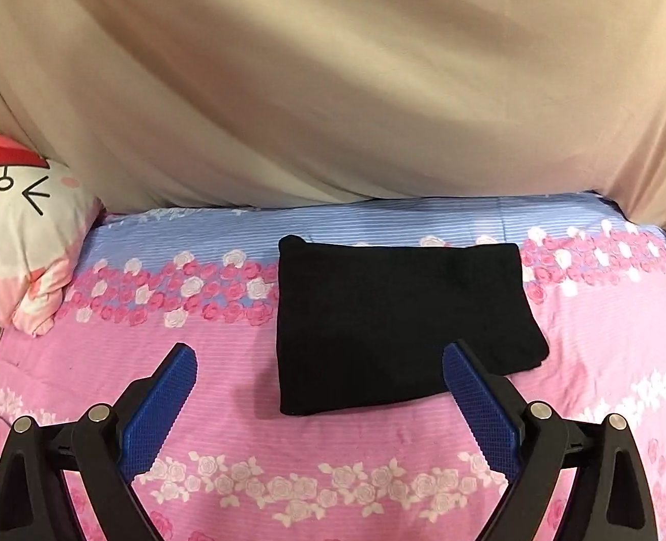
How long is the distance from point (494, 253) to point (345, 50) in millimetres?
315

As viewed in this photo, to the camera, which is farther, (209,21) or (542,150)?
(542,150)

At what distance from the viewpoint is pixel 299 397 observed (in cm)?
30.8

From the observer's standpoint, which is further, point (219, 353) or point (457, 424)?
point (219, 353)

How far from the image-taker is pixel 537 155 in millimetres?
335

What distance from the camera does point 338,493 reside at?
0.804 feet

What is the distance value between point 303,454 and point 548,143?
0.47m

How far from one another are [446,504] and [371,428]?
0.375 ft

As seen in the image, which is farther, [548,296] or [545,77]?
[548,296]

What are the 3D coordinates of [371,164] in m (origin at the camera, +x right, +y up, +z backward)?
(0.050, 0.138, -0.394)

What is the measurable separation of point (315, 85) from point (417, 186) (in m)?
0.21

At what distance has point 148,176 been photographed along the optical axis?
43.5 centimetres

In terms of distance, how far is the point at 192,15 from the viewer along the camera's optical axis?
198 mm

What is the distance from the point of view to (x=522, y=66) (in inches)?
9.08

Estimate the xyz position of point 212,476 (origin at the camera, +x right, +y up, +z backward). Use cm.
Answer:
(-12.0, -21.2, -25.5)

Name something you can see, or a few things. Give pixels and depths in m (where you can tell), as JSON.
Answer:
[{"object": "white cat-face pillow", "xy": [8, 228]}, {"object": "pink floral bedsheet", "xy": [227, 374], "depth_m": 0.333}, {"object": "large beige blanket", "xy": [344, 69], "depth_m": 0.259}, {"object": "black pants", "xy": [395, 318], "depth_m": 0.356}]

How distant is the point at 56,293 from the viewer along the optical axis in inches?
15.60

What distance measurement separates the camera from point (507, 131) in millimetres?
313
